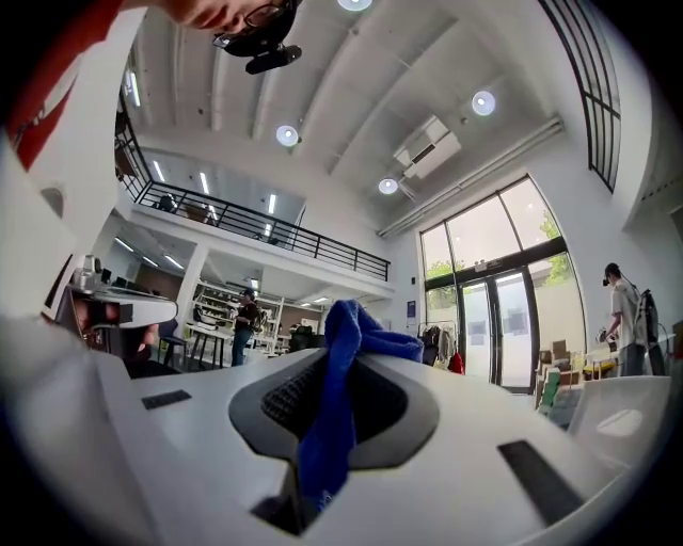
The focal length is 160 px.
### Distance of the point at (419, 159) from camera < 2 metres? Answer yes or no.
No

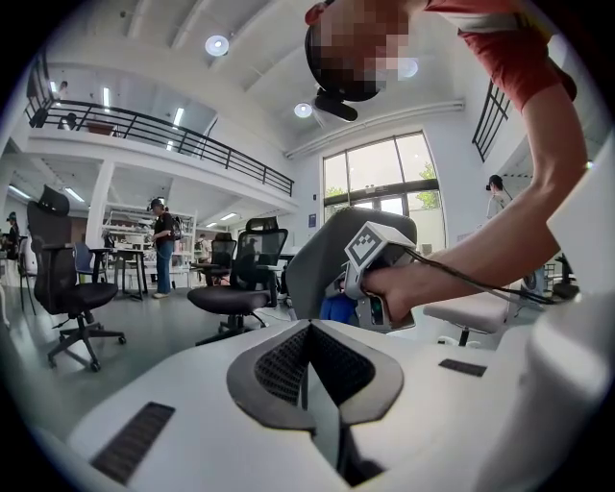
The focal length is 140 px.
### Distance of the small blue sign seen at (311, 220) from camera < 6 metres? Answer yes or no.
Yes

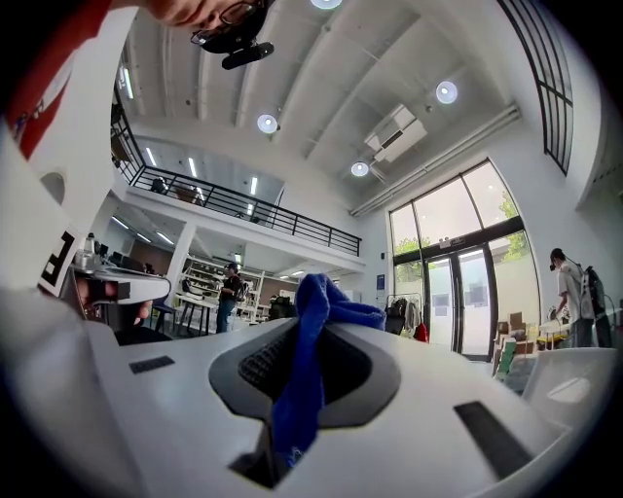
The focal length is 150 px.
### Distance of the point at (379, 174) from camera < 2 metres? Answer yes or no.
No

